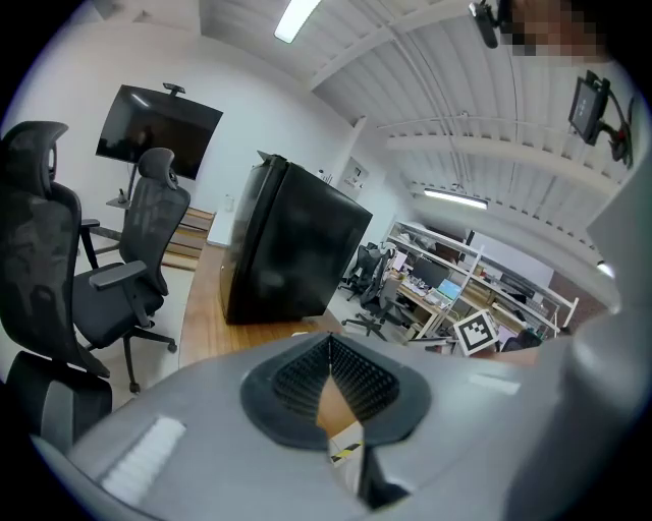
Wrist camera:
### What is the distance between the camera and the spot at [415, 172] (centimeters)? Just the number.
283.1

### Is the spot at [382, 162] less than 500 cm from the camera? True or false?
True.

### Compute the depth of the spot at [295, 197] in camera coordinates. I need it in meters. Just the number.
0.353

